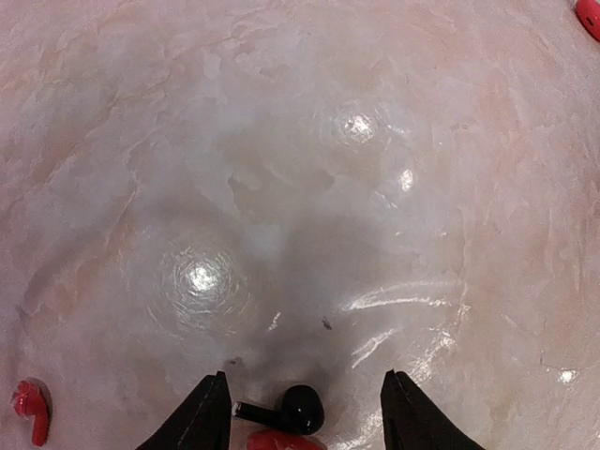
**Question:** How far does pixel (422,412) lie from the point of view of this shot? Answer in inches. Round it.
**Answer:** 3 inches from the camera.

**Question:** the depth at pixel (292,372)? Answer in inches. Round it.
**Answer:** I'd say 4 inches.

**Question:** How far into the scene is pixel (89,98), counting from the camera? Answer in inches. Round it.
**Answer:** 5 inches.

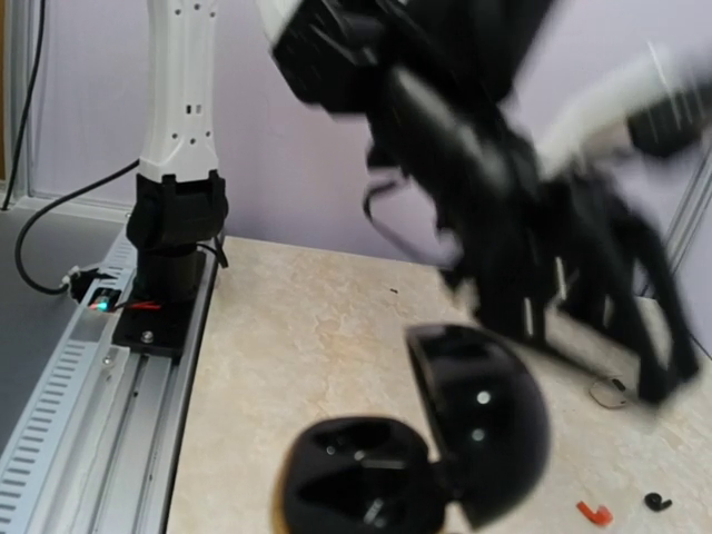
**Question:** How far does pixel (624,180) lie from the point of view of this shot? Answer in inches. Round it.
**Answer:** 33 inches from the camera.

**Question:** the depth at pixel (662,118)? Answer in inches. Round it.
**Answer:** I'd say 8 inches.

**Question:** How far into the scene is pixel (566,71), counting from the camera? Answer in inches. Round it.
**Answer:** 29 inches.

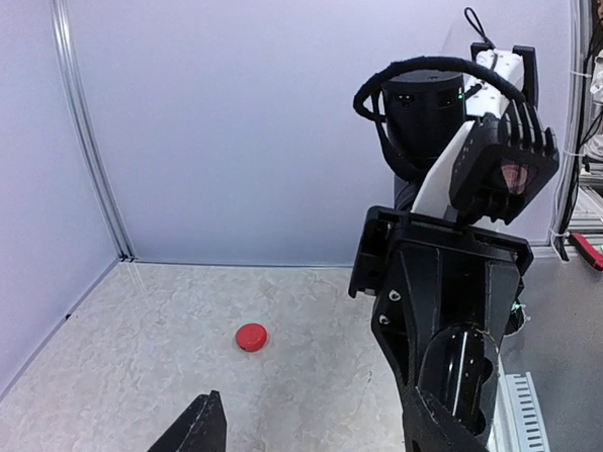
**Question:** How far does pixel (438,298) lie from the point of view of this shot? Answer in inches. Round it.
**Answer:** 6 inches from the camera.

**Question:** the depth at pixel (373,162)? Answer in inches. Round it.
**Answer:** I'd say 25 inches.

**Question:** How far into the scene is pixel (596,61), counting from the camera? Answer in inches. Round it.
**Answer:** 16 inches.

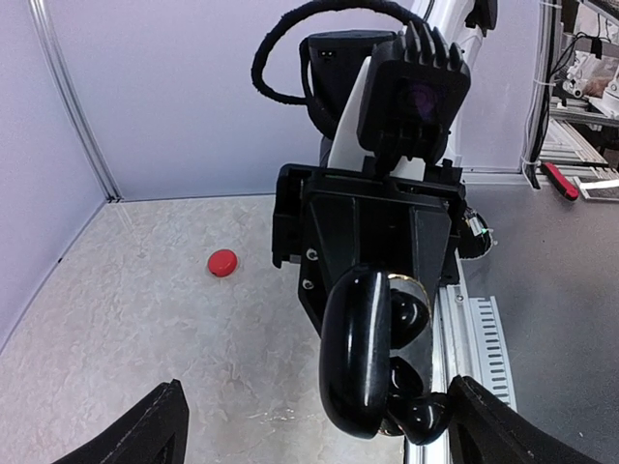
**Question:** How far does pixel (541,335) lie from the point of view of this shot? Answer in inches. Round it.
**Answer:** 14 inches from the camera.

**Question:** the depth at pixel (546,256)? Answer in inches. Round it.
**Answer:** I'd say 18 inches.

**Question:** How far into the scene is pixel (268,60), counting from the camera? Answer in inches. Round it.
**Answer:** 23 inches.

